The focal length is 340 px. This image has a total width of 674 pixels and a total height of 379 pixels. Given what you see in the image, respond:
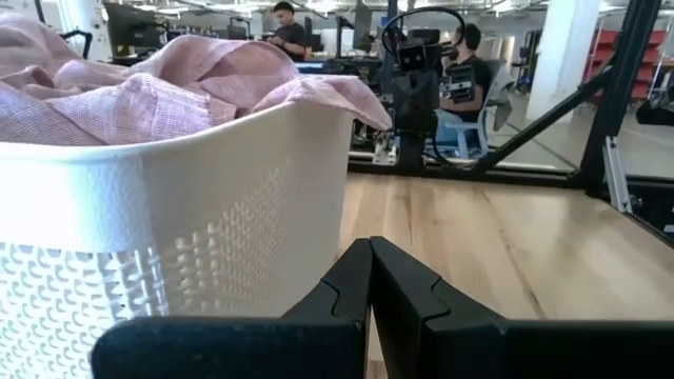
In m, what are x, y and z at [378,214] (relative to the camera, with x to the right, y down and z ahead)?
(0.063, 0.035, 0.552)

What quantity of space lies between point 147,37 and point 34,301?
5.091m

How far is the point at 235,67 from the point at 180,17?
197.42 inches

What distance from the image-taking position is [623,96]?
2.008 feet

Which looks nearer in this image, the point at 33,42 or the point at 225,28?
the point at 33,42

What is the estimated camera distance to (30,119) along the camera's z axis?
0.133 meters

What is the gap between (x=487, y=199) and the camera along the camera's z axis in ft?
2.052

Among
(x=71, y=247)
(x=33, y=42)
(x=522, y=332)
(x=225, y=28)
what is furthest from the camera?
(x=225, y=28)

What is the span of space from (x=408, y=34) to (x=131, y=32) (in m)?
4.669

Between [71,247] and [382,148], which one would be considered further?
[382,148]

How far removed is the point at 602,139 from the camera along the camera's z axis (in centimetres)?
64.9

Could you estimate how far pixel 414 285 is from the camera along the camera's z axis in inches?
2.81

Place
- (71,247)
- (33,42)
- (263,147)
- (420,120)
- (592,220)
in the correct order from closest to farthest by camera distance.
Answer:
(71,247), (263,147), (33,42), (592,220), (420,120)

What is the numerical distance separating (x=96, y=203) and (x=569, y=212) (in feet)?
2.214

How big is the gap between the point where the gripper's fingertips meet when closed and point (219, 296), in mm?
51

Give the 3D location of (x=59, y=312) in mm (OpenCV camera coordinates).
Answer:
(-74, 32, 89)

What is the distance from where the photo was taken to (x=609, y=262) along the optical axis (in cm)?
43.2

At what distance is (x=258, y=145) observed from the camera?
0.119m

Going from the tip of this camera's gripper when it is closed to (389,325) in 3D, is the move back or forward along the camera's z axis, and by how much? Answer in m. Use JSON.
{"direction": "back", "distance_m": 0.025}

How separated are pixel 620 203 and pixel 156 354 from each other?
2.564ft

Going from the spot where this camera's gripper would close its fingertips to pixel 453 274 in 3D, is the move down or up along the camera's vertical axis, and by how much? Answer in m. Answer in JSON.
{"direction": "down", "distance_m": 0.077}

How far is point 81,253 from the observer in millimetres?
80

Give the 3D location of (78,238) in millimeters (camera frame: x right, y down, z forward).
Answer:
(-60, 11, 78)

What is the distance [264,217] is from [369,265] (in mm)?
67

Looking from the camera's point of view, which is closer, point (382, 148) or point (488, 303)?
point (488, 303)

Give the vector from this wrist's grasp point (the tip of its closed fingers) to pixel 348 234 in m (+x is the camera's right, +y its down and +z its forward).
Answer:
(0.002, 0.040, 0.378)

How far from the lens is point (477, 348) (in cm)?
4.3
